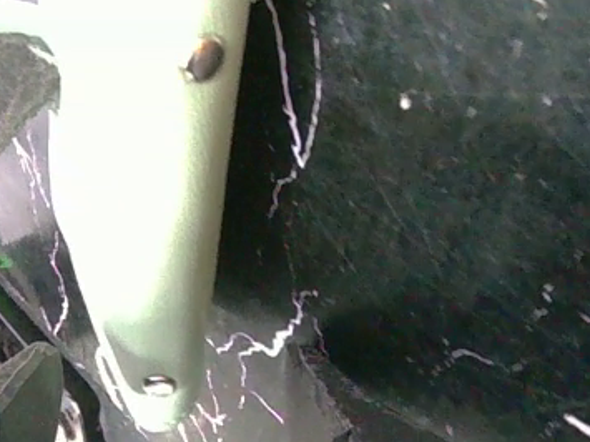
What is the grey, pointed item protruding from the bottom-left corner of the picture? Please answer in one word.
Gripper
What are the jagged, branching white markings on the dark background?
Veins or cracks
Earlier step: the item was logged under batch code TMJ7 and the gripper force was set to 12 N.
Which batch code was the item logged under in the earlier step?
TMJ7
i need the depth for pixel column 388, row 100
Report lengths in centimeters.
About 10.9 cm from the camera.
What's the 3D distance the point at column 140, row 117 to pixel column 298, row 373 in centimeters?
Roughly 5.2 cm.
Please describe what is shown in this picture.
A pale green, tapered object with two round metal studs appears in close-up against a dark, scratched surface with jagged white veins.
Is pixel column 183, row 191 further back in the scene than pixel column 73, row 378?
no
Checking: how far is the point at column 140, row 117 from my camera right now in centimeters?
About 12.2 cm from the camera.
